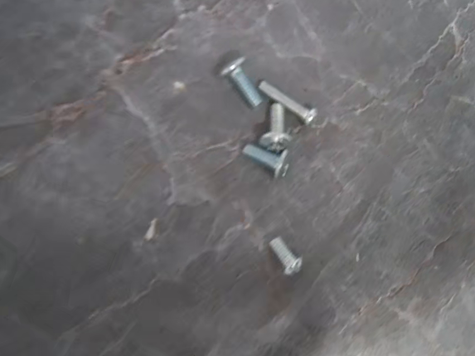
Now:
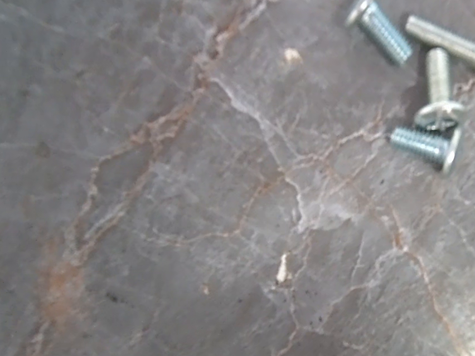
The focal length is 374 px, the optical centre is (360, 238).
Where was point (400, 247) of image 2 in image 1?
[244, 224]
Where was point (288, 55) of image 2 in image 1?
[176, 85]
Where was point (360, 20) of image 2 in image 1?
[229, 75]
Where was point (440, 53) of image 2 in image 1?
[279, 106]
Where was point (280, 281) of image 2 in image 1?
[147, 238]
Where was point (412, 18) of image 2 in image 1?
[264, 82]
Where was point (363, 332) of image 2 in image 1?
[210, 283]
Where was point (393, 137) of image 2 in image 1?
[245, 151]
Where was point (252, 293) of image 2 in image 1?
[122, 246]
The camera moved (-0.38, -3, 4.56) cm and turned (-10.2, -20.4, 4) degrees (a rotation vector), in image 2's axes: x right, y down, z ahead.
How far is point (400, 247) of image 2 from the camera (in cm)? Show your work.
Same point in image 1: (244, 224)
Lens distortion: small
Without the rotation = (244, 224) rotated by (10.2, 20.4, -4) degrees = (377, 161)
Shift in y = 161 - 247 = -86 px
Pixels from centre = 161 - 238 = -77 px
Depth = (focal length · move down - pixels from centre · move ahead) / shift = (374 · (-3) - (-77) · 4.56) / (-86) = (-1122 - (-351.12)) / (-86) = -770.88 / (-86) = 9.0 cm
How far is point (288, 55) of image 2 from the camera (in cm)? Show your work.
Same point in image 1: (176, 85)
Lens distortion: small, but non-square pixels can throw off triangulation
Estimated depth ≈ 8.7 cm
